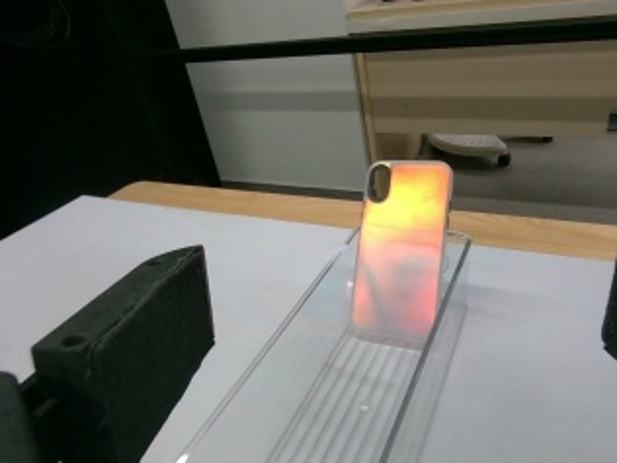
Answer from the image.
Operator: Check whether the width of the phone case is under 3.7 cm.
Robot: no
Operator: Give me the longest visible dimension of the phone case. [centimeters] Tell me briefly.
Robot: Estimated 14.1 cm.
